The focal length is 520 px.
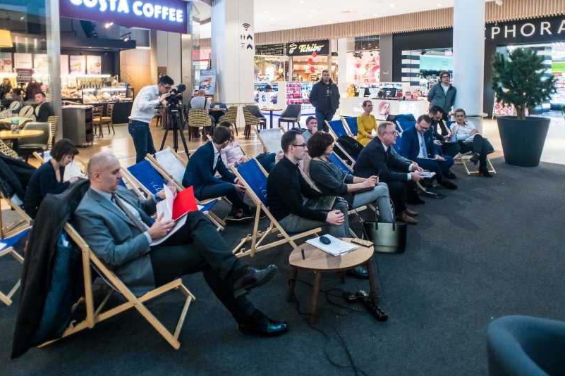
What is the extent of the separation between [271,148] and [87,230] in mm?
4340

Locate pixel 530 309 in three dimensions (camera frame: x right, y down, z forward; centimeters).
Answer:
(159, 78, 335)

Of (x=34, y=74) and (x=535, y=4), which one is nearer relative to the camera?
(x=34, y=74)

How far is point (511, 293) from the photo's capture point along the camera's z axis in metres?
3.60

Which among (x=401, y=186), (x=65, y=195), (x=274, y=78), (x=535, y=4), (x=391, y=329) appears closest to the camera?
(x=65, y=195)

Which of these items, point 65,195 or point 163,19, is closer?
point 65,195

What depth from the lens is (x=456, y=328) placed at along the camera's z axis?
3.06 m

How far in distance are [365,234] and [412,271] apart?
53 cm

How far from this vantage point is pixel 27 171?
4.41 meters

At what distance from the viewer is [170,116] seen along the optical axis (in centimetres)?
978

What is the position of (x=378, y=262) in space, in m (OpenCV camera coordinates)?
(0.76, 0.59, 4.12)

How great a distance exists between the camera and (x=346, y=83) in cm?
2032

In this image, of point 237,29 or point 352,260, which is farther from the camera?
point 237,29

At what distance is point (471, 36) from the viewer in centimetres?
996

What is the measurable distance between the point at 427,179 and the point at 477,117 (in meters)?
3.74

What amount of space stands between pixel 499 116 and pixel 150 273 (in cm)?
800

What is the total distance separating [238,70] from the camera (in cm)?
1407

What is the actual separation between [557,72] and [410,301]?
18.3 meters

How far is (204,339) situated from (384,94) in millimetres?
15182

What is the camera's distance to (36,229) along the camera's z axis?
2.48m

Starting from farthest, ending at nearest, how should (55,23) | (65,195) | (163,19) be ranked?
(163,19), (55,23), (65,195)

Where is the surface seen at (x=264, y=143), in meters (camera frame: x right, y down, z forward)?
(-0.23, -0.56, 6.61)

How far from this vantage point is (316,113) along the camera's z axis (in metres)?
11.1
